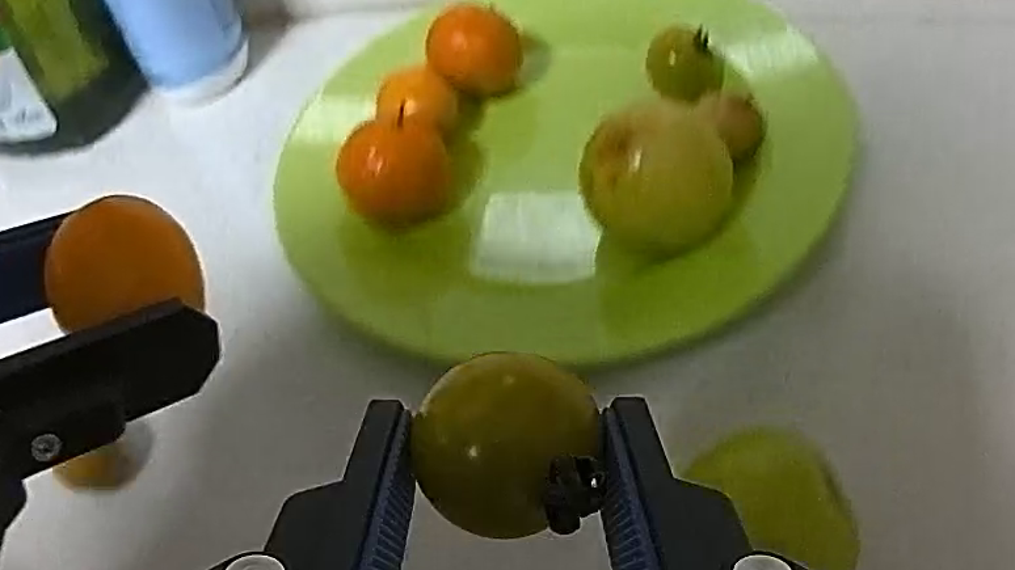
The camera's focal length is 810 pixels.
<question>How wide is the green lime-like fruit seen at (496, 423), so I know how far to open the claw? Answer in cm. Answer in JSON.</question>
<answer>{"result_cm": 2.1}</answer>
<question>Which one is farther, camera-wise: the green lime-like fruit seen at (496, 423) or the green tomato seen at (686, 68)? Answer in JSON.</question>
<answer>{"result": "green tomato"}</answer>
